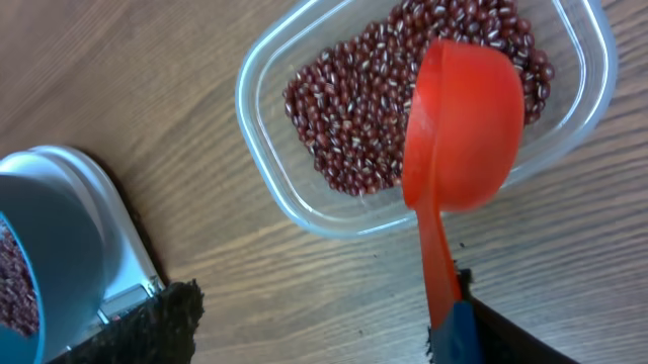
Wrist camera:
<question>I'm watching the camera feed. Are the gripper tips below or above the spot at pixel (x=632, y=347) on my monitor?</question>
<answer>above</answer>
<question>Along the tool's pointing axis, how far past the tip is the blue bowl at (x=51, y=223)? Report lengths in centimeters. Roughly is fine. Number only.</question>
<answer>14</answer>
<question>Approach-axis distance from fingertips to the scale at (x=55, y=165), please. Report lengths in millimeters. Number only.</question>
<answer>186</answer>
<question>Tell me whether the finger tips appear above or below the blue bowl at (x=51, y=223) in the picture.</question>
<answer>below</answer>
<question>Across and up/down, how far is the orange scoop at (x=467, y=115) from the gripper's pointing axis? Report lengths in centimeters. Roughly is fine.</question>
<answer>5 right and 5 up</answer>
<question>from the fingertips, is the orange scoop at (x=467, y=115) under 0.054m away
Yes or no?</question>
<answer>no</answer>
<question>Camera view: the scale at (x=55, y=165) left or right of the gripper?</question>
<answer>left</answer>
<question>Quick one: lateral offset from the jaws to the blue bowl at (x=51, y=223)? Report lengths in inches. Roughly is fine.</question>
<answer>8 left</answer>
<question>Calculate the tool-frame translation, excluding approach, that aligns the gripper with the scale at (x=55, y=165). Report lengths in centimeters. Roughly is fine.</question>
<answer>23 left and 3 down</answer>
